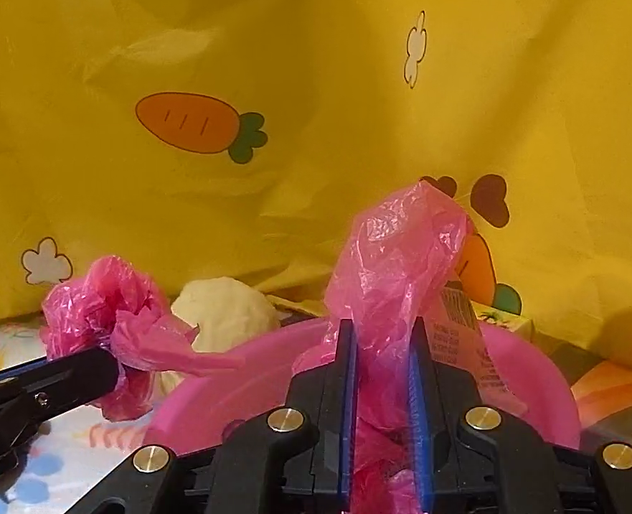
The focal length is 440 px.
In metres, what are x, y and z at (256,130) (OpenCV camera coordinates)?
(-0.080, -0.162, 0.555)

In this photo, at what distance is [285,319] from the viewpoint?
0.573 meters

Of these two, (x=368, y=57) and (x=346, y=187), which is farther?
(x=346, y=187)

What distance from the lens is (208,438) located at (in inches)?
10.86

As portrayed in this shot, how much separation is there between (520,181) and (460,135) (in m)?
0.065

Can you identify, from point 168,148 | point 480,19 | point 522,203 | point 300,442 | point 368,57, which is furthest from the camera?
point 168,148

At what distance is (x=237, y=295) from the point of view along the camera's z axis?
50.1 cm

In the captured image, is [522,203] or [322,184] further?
[322,184]

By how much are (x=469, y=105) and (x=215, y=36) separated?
33.1cm

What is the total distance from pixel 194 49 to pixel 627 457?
561mm

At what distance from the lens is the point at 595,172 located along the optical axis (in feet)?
0.893

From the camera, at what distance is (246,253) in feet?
2.024

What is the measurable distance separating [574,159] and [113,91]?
1.705ft

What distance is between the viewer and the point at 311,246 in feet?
2.049

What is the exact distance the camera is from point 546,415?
198 mm

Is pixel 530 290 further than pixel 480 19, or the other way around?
pixel 530 290

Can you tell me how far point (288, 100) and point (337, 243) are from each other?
0.204 meters

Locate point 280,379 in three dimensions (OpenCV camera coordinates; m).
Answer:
(-0.029, 0.094, 0.334)

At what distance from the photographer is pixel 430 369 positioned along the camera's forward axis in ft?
0.305

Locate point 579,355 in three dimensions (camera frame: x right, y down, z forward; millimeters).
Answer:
(224, 90, 328)

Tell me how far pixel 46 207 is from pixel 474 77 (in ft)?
1.550

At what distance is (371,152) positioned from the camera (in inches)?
19.02

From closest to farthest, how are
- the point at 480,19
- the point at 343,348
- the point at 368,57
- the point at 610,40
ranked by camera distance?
the point at 343,348
the point at 610,40
the point at 480,19
the point at 368,57
